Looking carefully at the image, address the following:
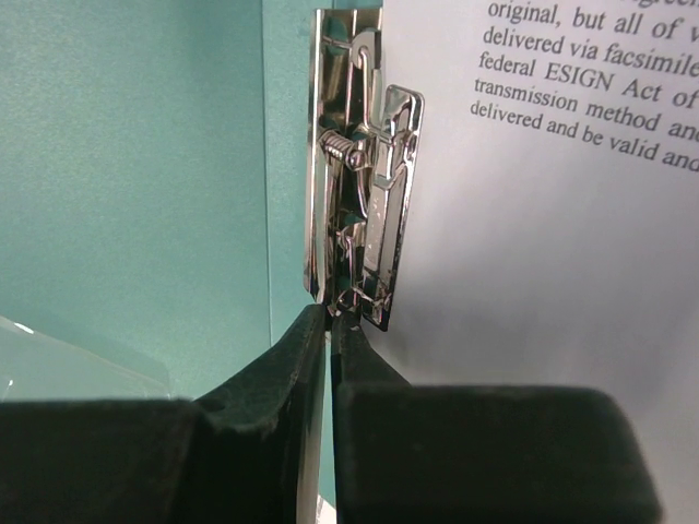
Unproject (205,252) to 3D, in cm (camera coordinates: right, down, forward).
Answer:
(-5.0, -0.3, 16.4)

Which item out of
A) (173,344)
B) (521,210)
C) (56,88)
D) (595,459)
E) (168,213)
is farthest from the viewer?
(173,344)

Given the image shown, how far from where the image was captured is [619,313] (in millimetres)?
88

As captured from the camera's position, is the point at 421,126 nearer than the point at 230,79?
Yes

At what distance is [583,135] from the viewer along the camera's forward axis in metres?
0.080

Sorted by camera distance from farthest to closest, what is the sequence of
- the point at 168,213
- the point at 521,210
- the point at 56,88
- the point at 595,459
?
the point at 168,213 > the point at 56,88 > the point at 521,210 > the point at 595,459

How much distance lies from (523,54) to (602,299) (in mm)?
48

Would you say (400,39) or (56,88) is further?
(56,88)

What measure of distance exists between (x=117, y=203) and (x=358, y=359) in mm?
100

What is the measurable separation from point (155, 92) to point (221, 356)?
108 millimetres

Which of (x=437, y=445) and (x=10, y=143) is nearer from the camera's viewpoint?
(x=437, y=445)

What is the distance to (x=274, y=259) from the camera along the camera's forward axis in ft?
0.521

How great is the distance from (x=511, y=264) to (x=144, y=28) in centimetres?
11.0

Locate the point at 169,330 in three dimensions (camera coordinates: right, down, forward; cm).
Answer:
(-7.1, 2.7, 18.4)

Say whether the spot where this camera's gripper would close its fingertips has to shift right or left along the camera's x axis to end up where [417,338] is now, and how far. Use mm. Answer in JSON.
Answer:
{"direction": "right", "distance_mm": 24}

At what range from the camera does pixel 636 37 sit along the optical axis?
0.235ft

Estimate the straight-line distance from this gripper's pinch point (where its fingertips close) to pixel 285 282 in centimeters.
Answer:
2.1

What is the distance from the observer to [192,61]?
12.6 cm

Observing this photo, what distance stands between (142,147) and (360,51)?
0.076m

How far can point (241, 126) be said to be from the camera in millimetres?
137

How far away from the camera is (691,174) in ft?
0.241

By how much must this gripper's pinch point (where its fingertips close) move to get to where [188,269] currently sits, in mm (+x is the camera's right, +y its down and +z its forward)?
(-51, -15, 18)

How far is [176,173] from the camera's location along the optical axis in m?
0.145

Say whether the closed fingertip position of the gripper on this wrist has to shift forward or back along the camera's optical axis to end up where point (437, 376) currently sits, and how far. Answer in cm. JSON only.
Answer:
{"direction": "back", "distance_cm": 2.4}

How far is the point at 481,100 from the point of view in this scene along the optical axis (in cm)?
8.8

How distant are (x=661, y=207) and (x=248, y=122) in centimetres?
10.5

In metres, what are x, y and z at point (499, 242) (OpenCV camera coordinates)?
(0.031, -0.004, 0.097)
